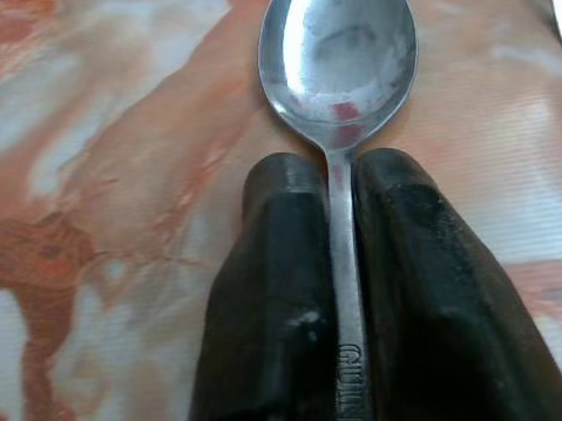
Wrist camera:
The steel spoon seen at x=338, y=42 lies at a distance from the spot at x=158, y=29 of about 7 cm.
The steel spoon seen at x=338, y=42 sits 13 cm from the camera.
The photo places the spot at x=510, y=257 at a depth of 9 cm.
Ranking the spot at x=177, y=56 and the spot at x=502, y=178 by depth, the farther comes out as the spot at x=177, y=56.
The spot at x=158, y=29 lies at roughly 16 cm from the camera.
